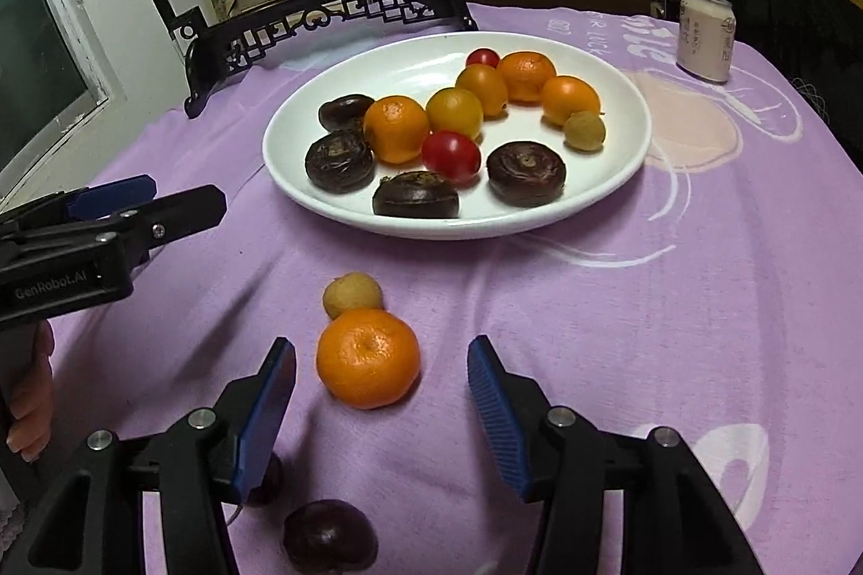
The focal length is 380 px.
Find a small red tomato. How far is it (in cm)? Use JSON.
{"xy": [452, 154], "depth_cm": 18.8}
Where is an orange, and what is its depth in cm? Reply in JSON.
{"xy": [366, 362], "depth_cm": 12.5}
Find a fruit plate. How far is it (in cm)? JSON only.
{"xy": [418, 66], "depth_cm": 31.1}
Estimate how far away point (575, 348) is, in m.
0.13
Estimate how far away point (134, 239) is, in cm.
10.8
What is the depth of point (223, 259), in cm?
21.7
